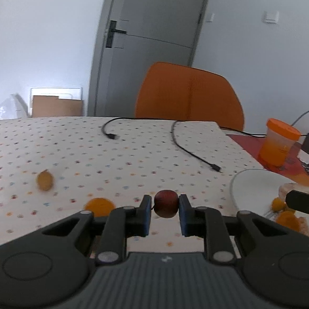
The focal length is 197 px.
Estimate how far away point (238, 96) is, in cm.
116.8
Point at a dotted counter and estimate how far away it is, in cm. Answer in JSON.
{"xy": [115, 156], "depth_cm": 33.8}
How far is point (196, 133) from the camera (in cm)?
50.9
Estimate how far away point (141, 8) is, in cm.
125.0
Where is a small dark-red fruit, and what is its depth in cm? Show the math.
Location: (166, 204)
Opposite edges: (165, 218), (167, 189)
Size in the image = √((167 - 165)² + (218 - 189)²) = 29 px
True size ≈ 2.1 cm
Distance = focal length × true size / size in the image = 197 × 2.1 / 29 = 14.3 cm
